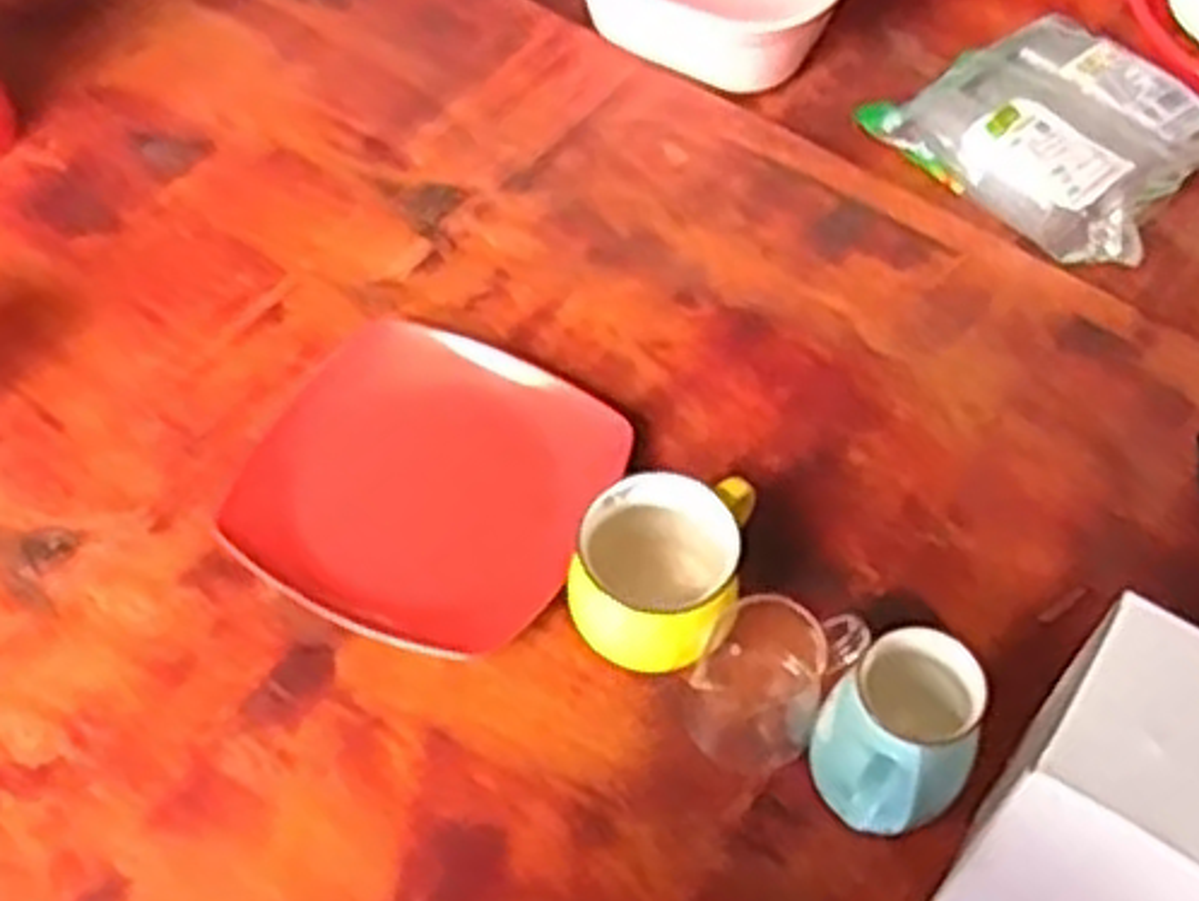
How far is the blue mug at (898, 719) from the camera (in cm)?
73.1
